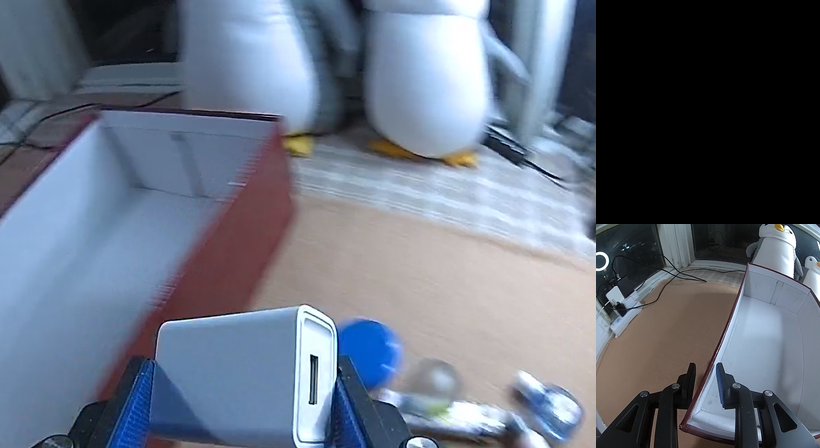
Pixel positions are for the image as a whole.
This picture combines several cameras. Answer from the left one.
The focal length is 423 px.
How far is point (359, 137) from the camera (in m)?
0.425
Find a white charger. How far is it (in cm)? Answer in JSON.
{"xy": [247, 377], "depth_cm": 10.0}
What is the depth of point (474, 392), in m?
0.240
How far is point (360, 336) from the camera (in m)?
0.271
